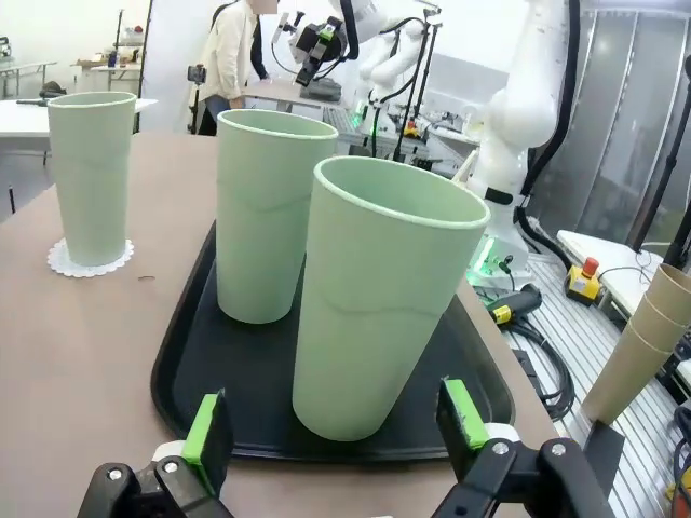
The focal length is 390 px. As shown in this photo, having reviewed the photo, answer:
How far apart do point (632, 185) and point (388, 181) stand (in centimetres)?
311.9

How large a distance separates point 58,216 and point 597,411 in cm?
81.2

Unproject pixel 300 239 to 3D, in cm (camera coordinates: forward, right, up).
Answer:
(27.6, -2.7, 2.1)

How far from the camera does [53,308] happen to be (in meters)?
0.284

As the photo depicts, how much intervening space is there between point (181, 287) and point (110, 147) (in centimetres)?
14.8

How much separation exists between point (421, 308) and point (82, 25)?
4376 millimetres

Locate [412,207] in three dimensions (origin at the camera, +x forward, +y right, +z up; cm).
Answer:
(21.9, 4.2, 3.4)

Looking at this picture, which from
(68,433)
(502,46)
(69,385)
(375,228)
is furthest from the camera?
(502,46)

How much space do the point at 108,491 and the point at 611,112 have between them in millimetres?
3585

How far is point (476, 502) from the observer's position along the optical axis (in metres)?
0.075

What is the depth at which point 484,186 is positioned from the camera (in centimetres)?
67.4

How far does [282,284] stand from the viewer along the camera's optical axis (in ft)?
0.968

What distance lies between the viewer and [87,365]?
24.3 cm

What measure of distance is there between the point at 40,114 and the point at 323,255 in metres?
1.327

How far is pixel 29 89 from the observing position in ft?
9.822

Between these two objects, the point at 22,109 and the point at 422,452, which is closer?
the point at 422,452

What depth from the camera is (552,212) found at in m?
3.255

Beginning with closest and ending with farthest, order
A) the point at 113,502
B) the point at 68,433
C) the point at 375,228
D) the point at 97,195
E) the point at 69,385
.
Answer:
the point at 113,502 → the point at 375,228 → the point at 68,433 → the point at 69,385 → the point at 97,195

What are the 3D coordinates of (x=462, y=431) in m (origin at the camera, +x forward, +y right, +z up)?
(0.108, 0.038, -0.049)

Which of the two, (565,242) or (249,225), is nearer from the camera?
(249,225)

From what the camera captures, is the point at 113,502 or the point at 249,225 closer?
the point at 113,502

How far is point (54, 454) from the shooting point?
0.173 metres

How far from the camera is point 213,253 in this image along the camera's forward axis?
16.18 inches
